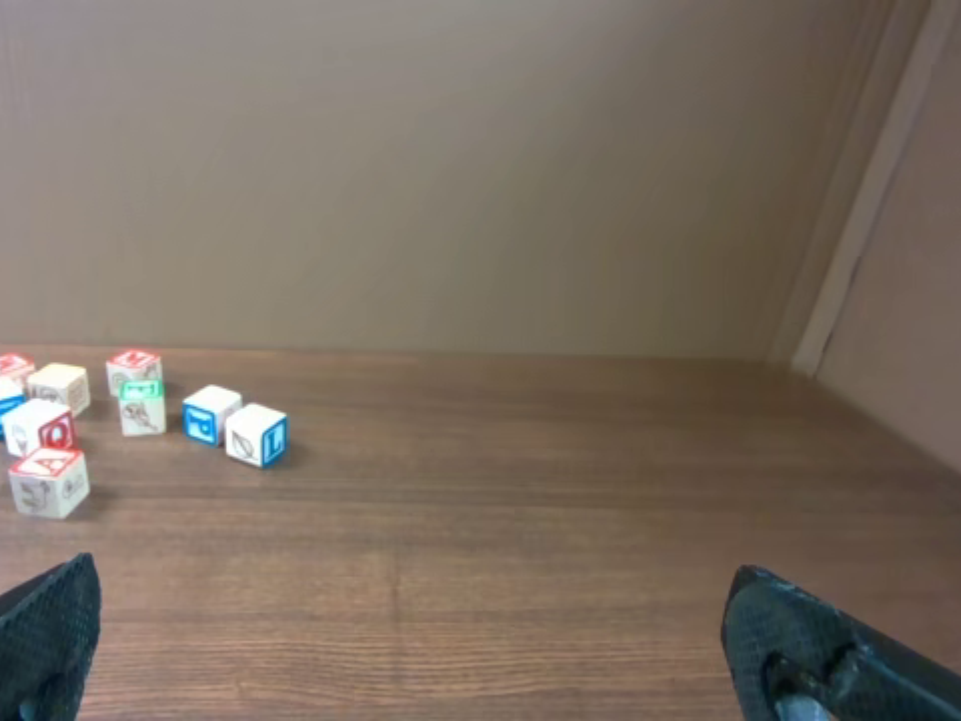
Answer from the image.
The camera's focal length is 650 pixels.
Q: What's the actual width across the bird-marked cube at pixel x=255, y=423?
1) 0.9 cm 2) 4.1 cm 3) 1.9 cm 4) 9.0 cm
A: 2)
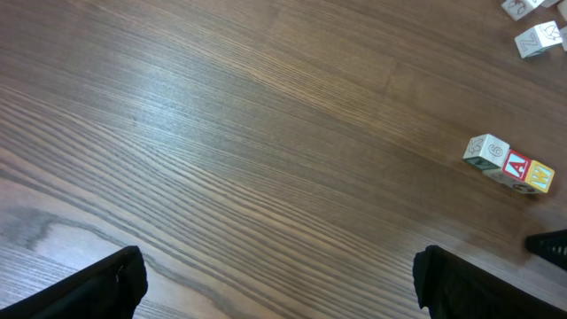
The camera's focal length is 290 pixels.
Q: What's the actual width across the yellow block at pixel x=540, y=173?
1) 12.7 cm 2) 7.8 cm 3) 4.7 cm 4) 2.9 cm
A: 4)
